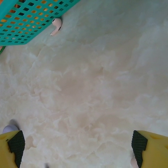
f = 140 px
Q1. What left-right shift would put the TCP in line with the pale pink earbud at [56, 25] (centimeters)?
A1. Roughly 3.6 cm to the left.

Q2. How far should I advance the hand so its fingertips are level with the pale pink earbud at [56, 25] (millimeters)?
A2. Something like 192 mm.

